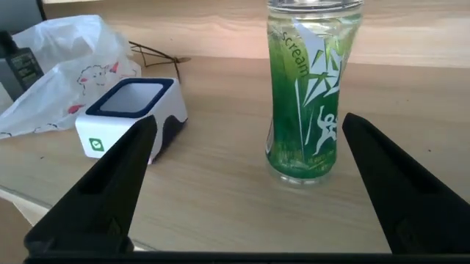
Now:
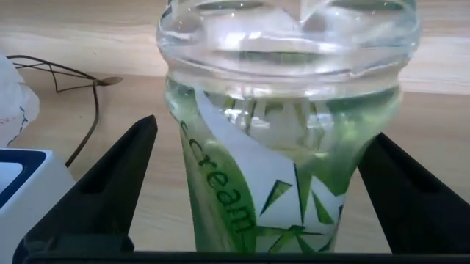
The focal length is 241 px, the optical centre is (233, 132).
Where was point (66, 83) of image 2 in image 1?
[152, 60]
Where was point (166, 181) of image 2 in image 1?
[233, 112]
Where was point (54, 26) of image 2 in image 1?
[144, 18]
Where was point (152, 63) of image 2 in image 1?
[215, 47]
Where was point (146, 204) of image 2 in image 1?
[222, 121]
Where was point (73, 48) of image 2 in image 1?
[156, 35]
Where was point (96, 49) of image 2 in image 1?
[173, 36]
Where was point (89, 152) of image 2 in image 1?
hidden
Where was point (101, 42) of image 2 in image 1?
[177, 30]
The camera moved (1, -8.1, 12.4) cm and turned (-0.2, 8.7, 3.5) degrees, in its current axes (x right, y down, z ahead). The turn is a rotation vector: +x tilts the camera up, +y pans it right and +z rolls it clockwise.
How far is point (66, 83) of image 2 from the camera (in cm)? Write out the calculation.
In image 1: (152, 60)
Lens distortion: small
With the camera's turn undone = (152, 60) rotated by (0.2, -8.7, -3.5) degrees = (104, 61)
Parallax in x = 104 − 66 = 38 px
Pixels from centre = 104 − 233 = -129 px
Depth = (focal length × move right − pixels from centre × move ahead) / parallax = (241 × 1 − (-129) × 12.4) / 38 = (241 − (-1599.6)) / 38 = 1840.6 / 38 = 48.4 cm
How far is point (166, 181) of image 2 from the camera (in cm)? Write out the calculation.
In image 1: (233, 112)
Lens distortion: small
With the camera's turn undone = (233, 112) rotated by (0.2, -8.7, -3.5) degrees = (195, 112)
Parallax in y = 112 − 181 = -69 px
Pixels from centre = 112 − 132 = -20 px
Depth = (focal length × move down − pixels from centre × move ahead) / parallax = (241 × (-8.1) − (-20) × 12.4) / (-69) = (-1952.1 − (-248)) / (-69) = -1704.1 / (-69) = 24.7 cm
